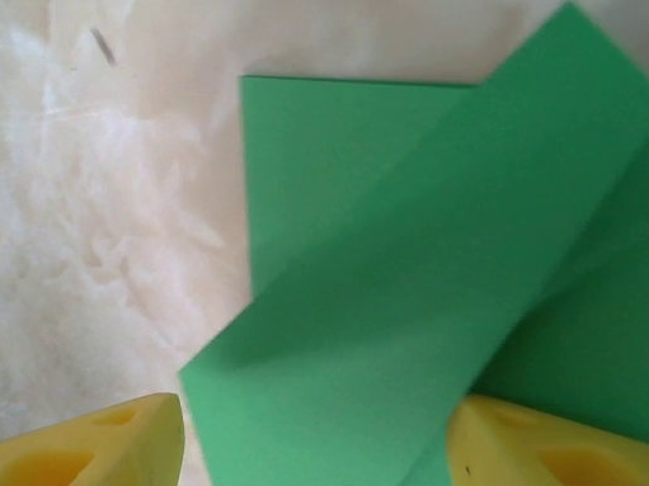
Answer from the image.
**Question:** Relative to the camera, is the surface at x=10, y=154 farther off than the surface at x=307, y=95? Reply YES or NO.
**Answer:** YES

**Question:** Depth ordering question: the surface at x=90, y=175 in front of the surface at x=167, y=400 relative to the camera? Reply YES or NO.
**Answer:** NO

**Question:** Tell me how far into the scene the surface at x=504, y=154 sits, measured from the camera.
**Answer:** 2.9 in

